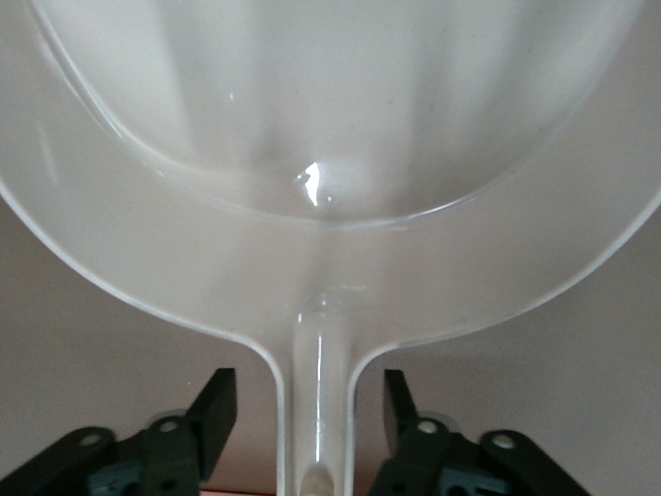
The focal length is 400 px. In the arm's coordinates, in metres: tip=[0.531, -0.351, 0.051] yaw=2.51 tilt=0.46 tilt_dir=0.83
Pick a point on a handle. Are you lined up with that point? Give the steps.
Handle: at (316, 413)
Going straight down, the gripper lands at: (308, 403)
Offset right in the image: about 0.006 m
Offset up in the image: about 0.016 m (measured in the arm's xy plane; from this camera angle, the point appears below the landing spot)
Image right, in the arm's axes = (cos(yaw), sin(yaw)) = (cos(2.51), sin(2.51)) = (-0.807, 0.590)
Image up, in the arm's axes = (-sin(yaw), cos(yaw)) = (-0.590, -0.807)
Move = offset right * image right + offset up * image up = 0.006 * (-0.807, 0.590) + 0.016 * (-0.590, -0.807) = (-0.014, -0.009) m
Target = tip + move = (0.531, -0.351) + (-0.014, -0.009) = (0.517, -0.360) m
Distance to move = sqrt((-0.014)^2 + (-0.009)^2) = 0.017 m
Lined up (within 0.02 m)? 0.017 < 0.02, so yes
